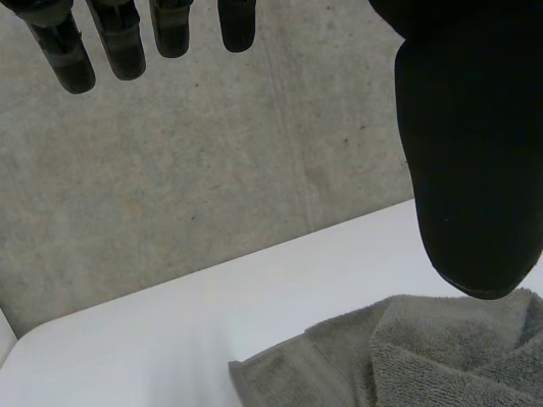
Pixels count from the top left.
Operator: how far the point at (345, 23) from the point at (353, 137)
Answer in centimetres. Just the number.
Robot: 19.5
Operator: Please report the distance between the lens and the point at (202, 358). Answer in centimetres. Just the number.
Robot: 52.4
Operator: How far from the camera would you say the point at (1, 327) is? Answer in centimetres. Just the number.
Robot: 64.2
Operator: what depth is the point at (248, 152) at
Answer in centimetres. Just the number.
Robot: 70.4
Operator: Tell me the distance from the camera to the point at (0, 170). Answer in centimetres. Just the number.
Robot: 61.4
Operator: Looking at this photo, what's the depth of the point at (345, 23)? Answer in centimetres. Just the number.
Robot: 68.7
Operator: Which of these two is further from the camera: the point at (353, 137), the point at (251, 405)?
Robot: point at (353, 137)
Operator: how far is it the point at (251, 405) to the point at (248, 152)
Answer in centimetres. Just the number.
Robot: 41.5
